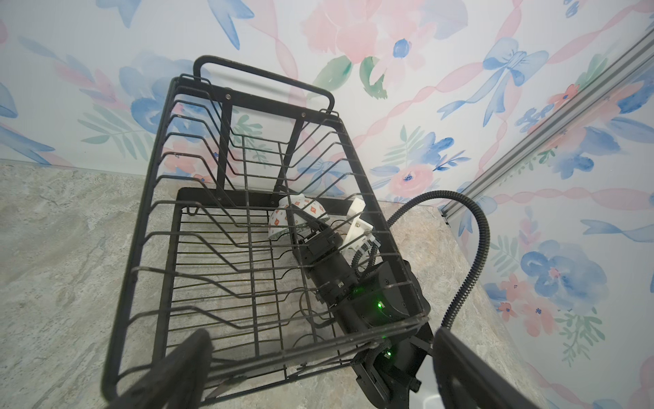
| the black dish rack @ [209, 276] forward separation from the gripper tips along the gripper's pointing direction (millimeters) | 236 |
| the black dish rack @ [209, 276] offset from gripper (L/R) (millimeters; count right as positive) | -182 |
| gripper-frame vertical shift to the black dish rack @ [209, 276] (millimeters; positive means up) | -174 |
